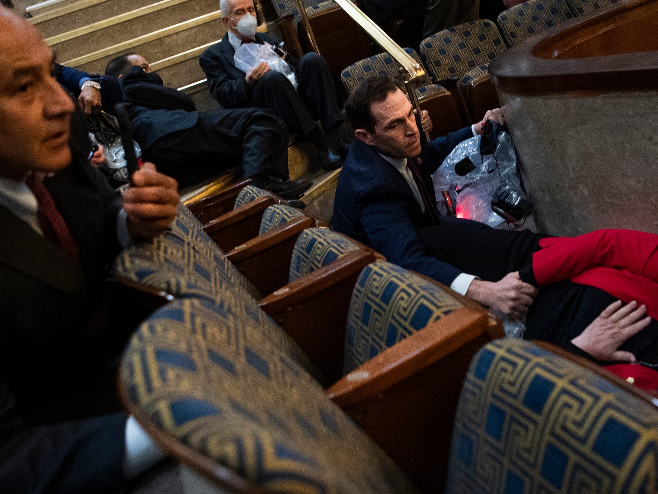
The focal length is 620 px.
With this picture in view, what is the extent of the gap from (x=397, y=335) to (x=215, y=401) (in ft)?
1.67

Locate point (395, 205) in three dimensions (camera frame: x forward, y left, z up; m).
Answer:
(1.83, -0.19, 0.12)

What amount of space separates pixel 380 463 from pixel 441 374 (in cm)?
15

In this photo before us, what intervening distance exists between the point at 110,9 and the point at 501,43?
247 centimetres

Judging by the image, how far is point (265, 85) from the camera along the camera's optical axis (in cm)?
300

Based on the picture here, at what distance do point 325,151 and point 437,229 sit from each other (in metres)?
1.45

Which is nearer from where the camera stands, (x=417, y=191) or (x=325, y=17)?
(x=417, y=191)

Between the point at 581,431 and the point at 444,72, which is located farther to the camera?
the point at 444,72

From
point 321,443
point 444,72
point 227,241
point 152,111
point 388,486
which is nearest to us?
point 321,443

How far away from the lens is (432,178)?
7.68ft

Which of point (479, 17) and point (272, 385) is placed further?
point (479, 17)

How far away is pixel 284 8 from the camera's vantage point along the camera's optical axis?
3906mm

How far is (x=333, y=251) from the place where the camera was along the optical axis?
49.1 inches

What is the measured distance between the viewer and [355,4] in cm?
365

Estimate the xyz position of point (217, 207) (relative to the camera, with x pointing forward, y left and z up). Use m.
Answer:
(2.22, 0.40, 0.14)

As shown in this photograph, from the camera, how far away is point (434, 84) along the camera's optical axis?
3.17 meters

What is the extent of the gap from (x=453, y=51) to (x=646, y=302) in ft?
8.20

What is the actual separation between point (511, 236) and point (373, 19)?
8.65ft

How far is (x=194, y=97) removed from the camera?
3610 mm

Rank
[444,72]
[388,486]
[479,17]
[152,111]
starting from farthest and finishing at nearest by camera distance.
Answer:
[479,17] > [444,72] > [152,111] > [388,486]

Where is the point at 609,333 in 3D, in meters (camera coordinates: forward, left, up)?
(1.28, -0.57, -0.18)

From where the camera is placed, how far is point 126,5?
4009mm

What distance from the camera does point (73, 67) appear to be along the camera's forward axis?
3647 millimetres
